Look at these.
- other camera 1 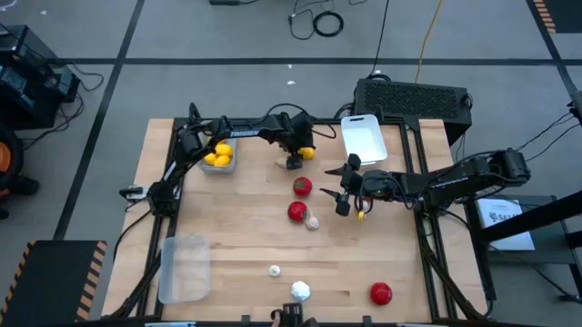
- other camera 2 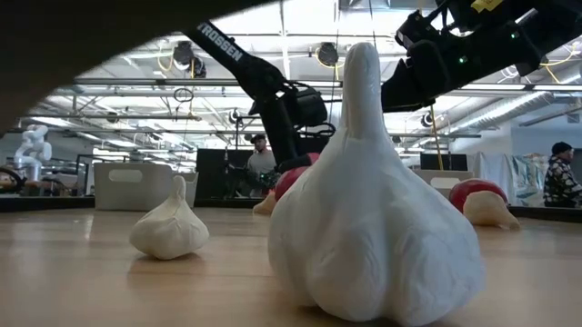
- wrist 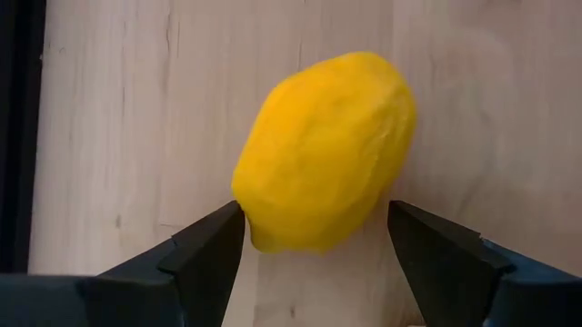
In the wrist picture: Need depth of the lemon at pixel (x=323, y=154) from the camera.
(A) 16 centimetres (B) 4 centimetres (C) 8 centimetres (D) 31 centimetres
(C) 8 centimetres
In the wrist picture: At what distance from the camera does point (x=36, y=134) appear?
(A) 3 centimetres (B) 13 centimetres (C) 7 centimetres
(B) 13 centimetres
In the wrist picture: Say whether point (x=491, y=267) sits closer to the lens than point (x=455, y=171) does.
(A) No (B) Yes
(B) Yes
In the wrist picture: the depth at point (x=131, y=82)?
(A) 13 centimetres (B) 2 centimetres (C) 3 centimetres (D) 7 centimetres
(A) 13 centimetres
